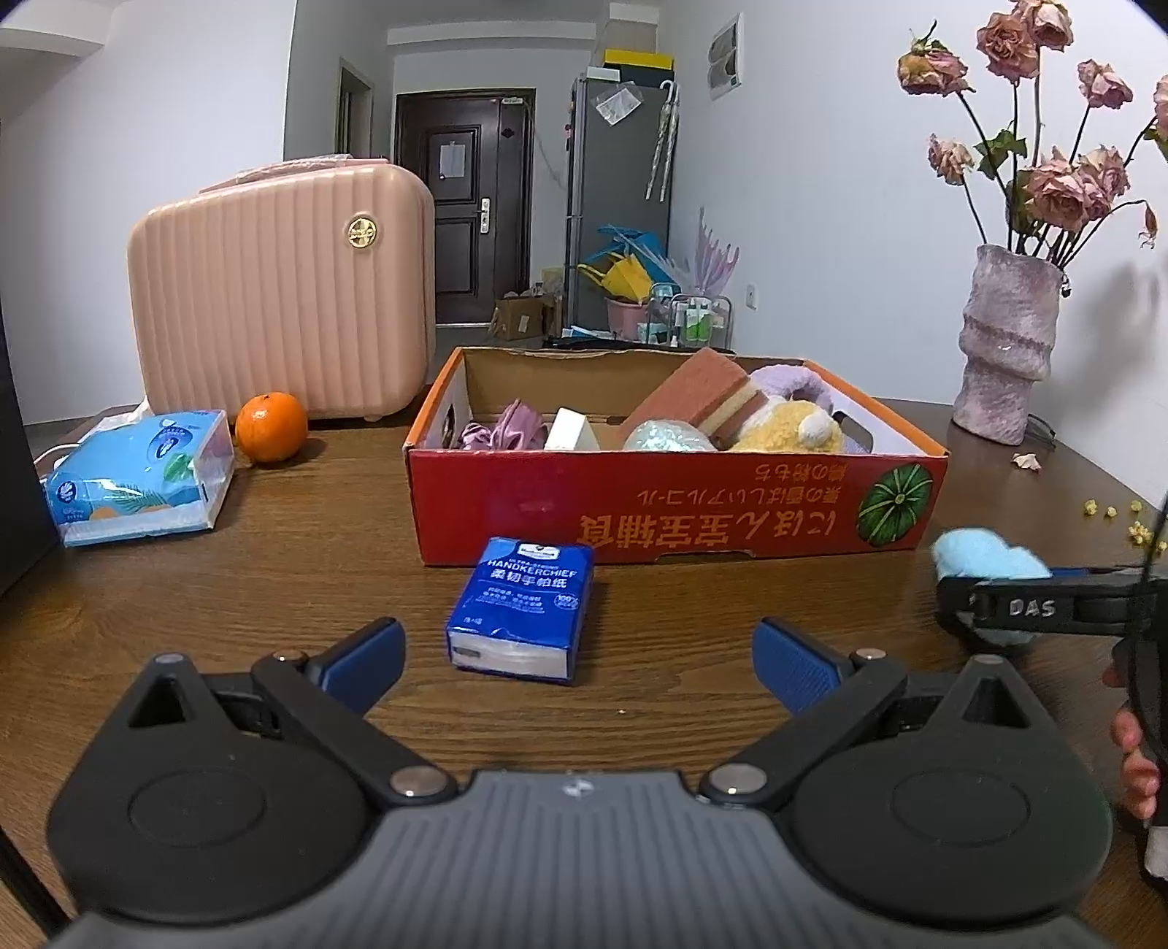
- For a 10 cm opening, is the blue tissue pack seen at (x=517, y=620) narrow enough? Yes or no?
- yes
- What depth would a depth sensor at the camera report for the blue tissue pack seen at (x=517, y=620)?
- 22.0 cm
